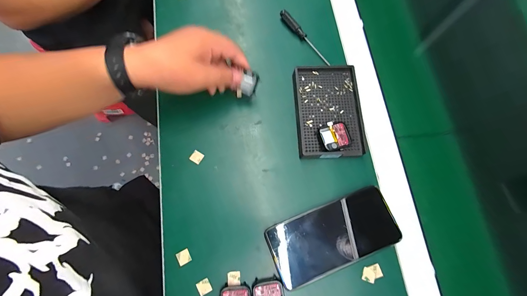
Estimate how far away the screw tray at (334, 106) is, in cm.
36.3
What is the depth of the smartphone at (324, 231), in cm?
32.2
